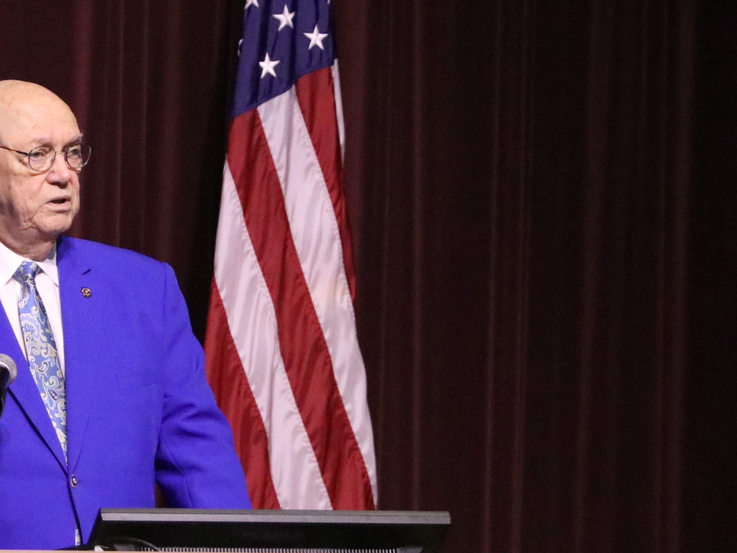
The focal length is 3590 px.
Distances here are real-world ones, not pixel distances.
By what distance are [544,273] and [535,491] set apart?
1.96 ft

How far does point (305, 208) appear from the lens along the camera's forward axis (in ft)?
28.2

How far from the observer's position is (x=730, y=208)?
33.0ft

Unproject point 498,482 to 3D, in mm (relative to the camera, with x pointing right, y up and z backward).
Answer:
(344, -547, -9526)

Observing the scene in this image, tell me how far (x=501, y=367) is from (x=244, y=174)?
1.34m

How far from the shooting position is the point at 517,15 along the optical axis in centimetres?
969

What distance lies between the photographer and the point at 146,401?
6425 millimetres

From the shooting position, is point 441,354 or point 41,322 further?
point 441,354

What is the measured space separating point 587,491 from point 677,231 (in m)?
0.78

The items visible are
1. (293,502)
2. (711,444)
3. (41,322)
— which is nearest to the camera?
(41,322)

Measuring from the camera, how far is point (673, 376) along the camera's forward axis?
9899 millimetres

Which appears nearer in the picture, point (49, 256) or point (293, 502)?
point (49, 256)

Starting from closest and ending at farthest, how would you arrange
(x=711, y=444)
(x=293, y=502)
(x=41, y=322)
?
(x=41, y=322) < (x=293, y=502) < (x=711, y=444)

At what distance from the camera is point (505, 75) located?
31.7ft

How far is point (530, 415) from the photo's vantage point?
9.70 metres

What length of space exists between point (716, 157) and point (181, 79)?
1.79 m

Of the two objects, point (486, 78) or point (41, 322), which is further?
point (486, 78)

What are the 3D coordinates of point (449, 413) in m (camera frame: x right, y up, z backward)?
(0.21, -0.36, -9.51)

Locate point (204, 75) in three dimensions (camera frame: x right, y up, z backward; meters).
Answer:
(-0.41, 0.51, -9.06)

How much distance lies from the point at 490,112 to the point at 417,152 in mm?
299

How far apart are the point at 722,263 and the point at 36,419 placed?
4251mm

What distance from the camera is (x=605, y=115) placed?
32.3ft

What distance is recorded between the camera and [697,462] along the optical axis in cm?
994
